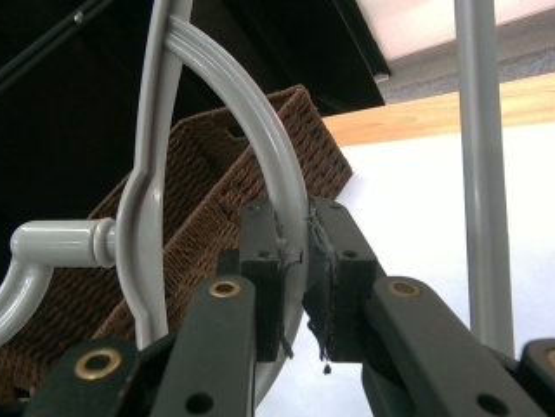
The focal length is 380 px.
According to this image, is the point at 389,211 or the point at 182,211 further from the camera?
the point at 182,211

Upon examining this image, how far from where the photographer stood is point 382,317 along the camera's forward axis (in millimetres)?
68

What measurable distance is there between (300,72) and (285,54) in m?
0.094

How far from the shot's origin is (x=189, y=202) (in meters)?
0.561

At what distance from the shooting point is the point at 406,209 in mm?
345

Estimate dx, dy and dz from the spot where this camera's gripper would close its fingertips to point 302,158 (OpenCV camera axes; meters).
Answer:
(0.021, -0.055, 0.263)

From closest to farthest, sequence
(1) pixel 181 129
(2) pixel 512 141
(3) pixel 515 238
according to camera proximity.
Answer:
(3) pixel 515 238 < (2) pixel 512 141 < (1) pixel 181 129

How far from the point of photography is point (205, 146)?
0.549m

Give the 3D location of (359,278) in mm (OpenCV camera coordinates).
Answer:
(17, 14, 78)

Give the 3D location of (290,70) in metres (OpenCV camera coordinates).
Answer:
(0.045, -0.483, 1.323)

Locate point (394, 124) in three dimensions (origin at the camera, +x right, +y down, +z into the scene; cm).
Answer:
(14.2, -10.2, 46.4)

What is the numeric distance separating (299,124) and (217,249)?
5.69 inches

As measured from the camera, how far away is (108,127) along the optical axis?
0.858 metres

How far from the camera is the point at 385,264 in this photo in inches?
12.39

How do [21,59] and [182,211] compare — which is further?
[21,59]

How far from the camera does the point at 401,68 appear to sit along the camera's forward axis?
1674mm

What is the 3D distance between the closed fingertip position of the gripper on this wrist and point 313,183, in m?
0.278

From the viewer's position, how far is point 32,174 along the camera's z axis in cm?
76.0

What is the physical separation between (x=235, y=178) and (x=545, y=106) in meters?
0.292

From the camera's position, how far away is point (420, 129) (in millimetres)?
429

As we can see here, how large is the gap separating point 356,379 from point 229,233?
154mm

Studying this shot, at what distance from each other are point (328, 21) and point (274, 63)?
0.216 m

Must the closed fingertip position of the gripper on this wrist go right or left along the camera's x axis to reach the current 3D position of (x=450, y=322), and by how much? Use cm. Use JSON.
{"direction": "right", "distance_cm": 2.5}

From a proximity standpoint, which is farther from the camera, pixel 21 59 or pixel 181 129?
pixel 21 59

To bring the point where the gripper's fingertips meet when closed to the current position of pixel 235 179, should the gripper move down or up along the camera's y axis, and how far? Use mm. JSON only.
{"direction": "up", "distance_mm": 32}

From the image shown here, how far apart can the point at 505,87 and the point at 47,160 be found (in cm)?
81.9

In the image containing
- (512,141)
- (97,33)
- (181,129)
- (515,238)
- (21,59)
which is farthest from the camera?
(97,33)
